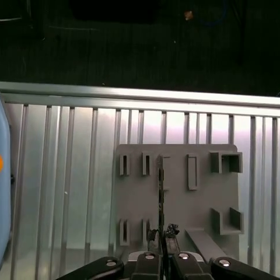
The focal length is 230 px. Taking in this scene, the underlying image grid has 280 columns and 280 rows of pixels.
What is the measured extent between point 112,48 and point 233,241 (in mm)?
1125

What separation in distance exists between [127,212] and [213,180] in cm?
15.3

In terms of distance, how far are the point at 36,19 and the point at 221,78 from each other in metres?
1.014

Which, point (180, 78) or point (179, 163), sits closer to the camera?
point (179, 163)

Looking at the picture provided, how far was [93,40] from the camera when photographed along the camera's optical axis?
1242 millimetres

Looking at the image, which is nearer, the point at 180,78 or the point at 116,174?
the point at 116,174

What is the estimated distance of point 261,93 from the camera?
1231 mm

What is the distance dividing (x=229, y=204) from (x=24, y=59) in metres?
1.259

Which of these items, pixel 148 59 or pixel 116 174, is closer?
pixel 116 174

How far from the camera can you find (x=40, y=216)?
0.388 metres

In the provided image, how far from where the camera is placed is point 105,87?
40.2cm

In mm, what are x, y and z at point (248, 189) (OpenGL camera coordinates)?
(189, -86, -394)

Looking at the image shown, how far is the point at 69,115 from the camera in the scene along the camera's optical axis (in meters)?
0.401

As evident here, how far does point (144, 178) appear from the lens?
0.387m

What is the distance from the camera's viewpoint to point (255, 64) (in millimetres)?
1244

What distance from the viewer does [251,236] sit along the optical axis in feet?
1.276

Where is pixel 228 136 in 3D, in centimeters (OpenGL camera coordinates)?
(15.6, 0.7, -40.2)

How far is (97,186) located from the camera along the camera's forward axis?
391 millimetres

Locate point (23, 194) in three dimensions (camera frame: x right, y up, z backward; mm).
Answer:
(-195, -91, -389)

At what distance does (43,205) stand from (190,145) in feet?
0.872

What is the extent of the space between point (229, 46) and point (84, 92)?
1116 millimetres
